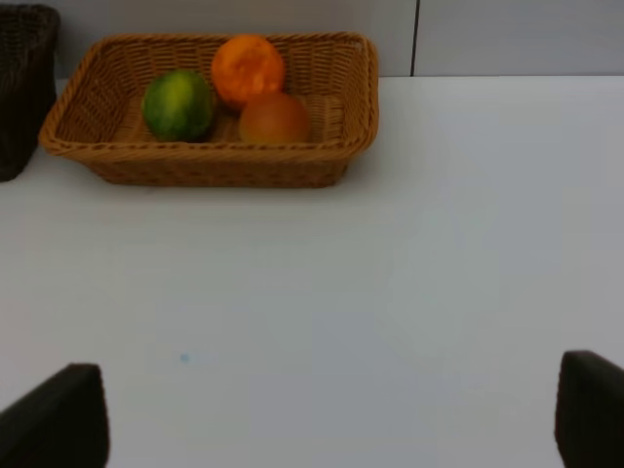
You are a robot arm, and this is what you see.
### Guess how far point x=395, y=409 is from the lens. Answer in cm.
Along the camera's viewing axis, point x=395, y=409 is 36.9 cm out.

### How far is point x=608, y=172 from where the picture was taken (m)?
Measured from the camera, point x=608, y=172 is 0.502 m away.

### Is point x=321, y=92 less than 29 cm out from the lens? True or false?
False.

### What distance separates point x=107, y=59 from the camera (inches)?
The camera is separated from point x=107, y=59 by 22.4 in.

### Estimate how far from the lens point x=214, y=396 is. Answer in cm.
From where the picture was taken, point x=214, y=396 is about 38.3 cm away.

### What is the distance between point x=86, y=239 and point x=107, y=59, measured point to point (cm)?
The 3D distance between point x=86, y=239 and point x=107, y=59 comes to 19.0 cm.

